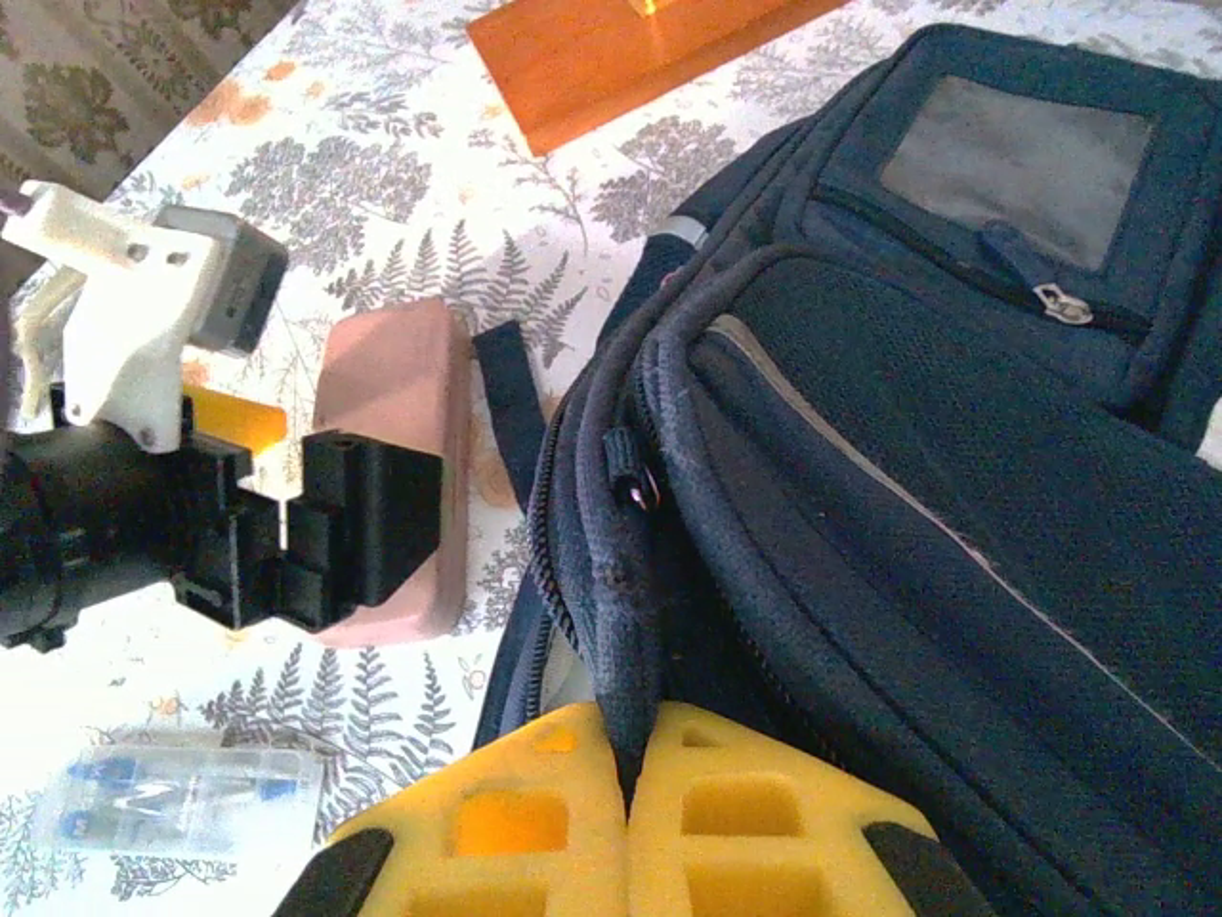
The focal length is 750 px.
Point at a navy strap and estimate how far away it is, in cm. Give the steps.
Position in the image: (516, 411)
Endpoints: (493, 422), (539, 410)
Apparent span = sqrt((539 - 493)^2 + (422 - 410)^2) = 48 px
Real span: about 2.4 cm
Distance = focal length * real span / apparent span = 750 * 2.4 / 48 = 37.5 cm
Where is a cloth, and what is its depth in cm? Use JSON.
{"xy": [363, 138], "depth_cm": 47.6}
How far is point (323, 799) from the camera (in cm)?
30.4
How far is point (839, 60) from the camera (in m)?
0.408
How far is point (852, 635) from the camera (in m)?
0.090
